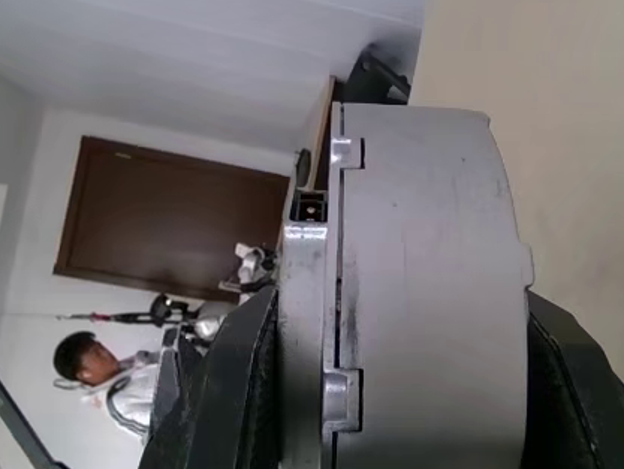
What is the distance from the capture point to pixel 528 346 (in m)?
0.08

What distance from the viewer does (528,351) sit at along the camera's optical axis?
80 millimetres

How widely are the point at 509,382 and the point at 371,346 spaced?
1.7 centimetres

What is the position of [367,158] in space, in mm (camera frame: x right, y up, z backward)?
(8, 11, -86)

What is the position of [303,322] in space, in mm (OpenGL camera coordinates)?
(-1, -12, -80)

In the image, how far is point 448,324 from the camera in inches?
2.85

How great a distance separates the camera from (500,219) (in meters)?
0.08

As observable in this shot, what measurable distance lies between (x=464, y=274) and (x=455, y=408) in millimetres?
16

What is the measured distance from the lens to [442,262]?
75mm

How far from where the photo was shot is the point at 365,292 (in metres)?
0.07

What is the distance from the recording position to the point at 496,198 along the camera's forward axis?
81mm

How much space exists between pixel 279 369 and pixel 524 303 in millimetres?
33

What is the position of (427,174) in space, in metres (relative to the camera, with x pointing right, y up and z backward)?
(0.016, 0.008, -0.083)

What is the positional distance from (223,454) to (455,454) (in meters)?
0.03

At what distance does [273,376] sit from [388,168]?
3.3 cm

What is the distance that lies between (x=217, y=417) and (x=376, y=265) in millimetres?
26

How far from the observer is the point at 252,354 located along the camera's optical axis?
73 millimetres

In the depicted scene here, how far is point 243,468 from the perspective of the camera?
0.209ft
